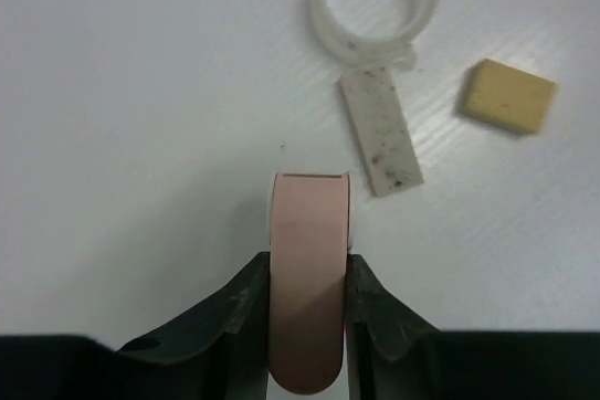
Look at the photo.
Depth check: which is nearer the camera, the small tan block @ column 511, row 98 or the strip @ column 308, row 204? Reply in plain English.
The strip.
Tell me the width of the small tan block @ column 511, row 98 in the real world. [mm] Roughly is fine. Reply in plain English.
Just about 23 millimeters.
